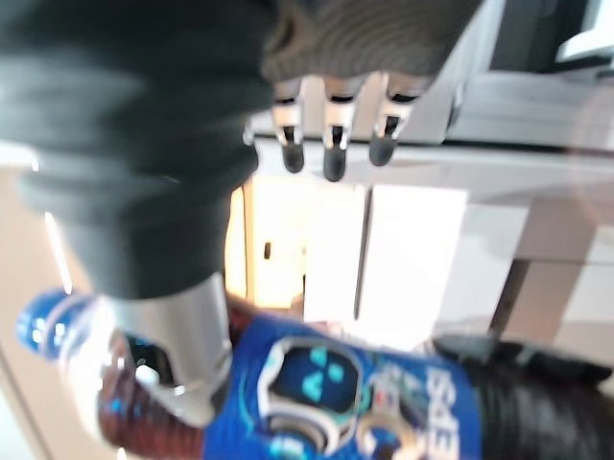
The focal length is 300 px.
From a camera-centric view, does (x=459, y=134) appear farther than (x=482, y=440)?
Yes

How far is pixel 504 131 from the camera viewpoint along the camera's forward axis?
0.279m

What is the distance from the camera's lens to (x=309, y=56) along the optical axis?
7.0 centimetres

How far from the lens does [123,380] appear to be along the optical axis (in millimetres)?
98

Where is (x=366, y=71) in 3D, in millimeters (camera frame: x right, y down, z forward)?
(20, -46, 81)

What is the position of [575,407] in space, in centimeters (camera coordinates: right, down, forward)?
(9.1, 5.3, 9.7)

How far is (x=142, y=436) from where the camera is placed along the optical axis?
0.321ft

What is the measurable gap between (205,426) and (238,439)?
1.1 centimetres

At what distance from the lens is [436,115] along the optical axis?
26.2 centimetres

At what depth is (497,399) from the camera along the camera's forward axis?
3.89 inches

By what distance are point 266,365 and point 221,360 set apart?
0.070 feet

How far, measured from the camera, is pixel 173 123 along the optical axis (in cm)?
5.0

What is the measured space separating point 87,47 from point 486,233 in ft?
0.790

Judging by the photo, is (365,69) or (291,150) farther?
(291,150)

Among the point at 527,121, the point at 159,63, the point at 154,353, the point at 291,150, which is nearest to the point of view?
the point at 159,63

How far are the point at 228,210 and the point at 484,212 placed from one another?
0.661 feet

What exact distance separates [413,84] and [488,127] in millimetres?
241

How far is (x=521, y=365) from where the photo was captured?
0.364 ft

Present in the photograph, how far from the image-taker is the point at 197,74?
5.0 cm

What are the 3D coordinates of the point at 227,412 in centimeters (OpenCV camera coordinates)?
(-2.1, 5.4, 9.8)

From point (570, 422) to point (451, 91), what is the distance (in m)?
0.252

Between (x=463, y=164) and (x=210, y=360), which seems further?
(x=463, y=164)

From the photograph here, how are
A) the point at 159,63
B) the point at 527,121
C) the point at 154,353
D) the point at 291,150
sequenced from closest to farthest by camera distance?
1. the point at 159,63
2. the point at 154,353
3. the point at 291,150
4. the point at 527,121
